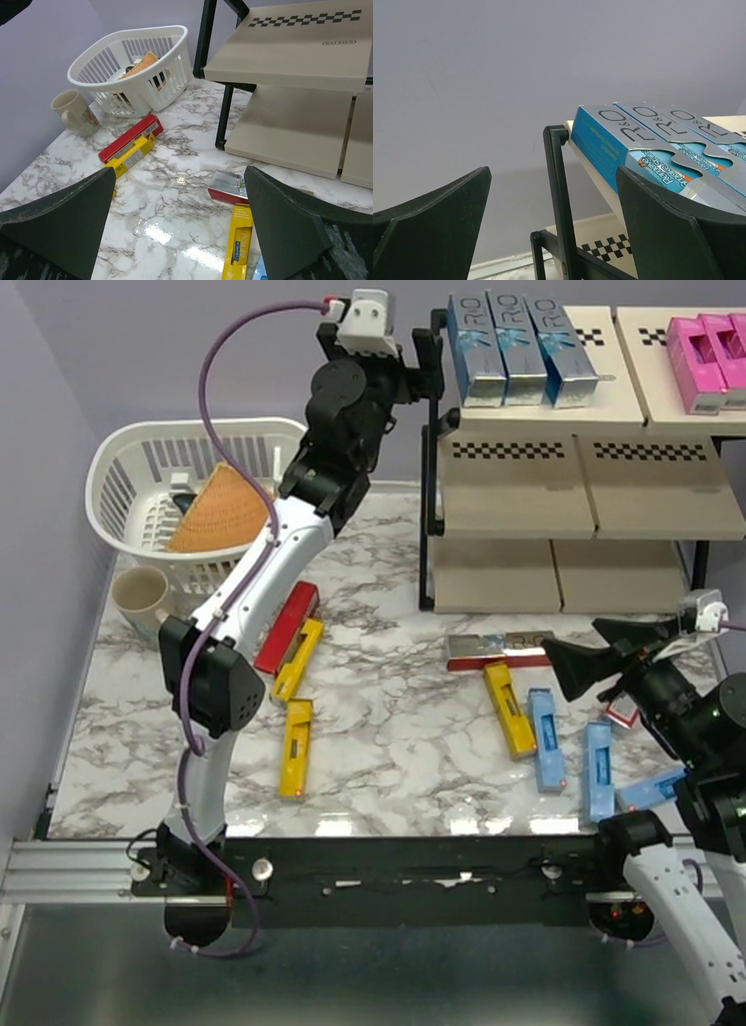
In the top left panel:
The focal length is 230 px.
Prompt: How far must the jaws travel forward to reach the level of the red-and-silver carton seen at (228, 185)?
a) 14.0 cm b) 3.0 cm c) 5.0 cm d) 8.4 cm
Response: a) 14.0 cm

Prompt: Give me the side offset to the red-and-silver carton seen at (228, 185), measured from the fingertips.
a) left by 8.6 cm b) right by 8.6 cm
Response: b) right by 8.6 cm

